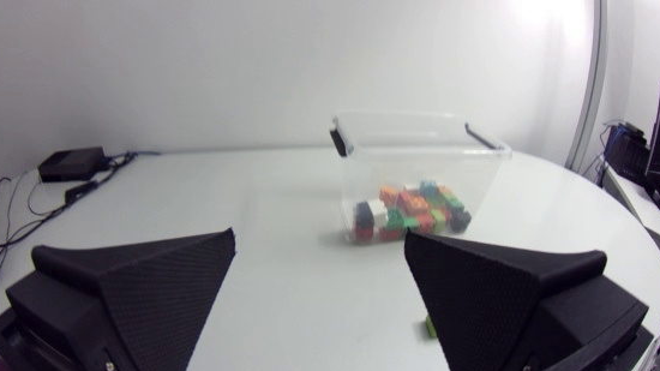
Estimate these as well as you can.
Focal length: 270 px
hey which is further back, pixel (253, 328) or pixel (429, 162)
Pixel (429, 162)
is pixel (239, 223) more distant from the lens than pixel (226, 137)
Yes or no?
No
What's the z-distance of pixel (496, 142) from the camera? No need to be exact.
Around 42 centimetres
Say the depth of pixel (181, 209). No need to be exact.
Around 49 centimetres
Is the separation between pixel (115, 57) and the camera under 40 centimetres? Yes or no?
No
How long would a straight line from pixel (181, 209) to pixel (496, 142) be? No need to be exact.
Around 62 centimetres
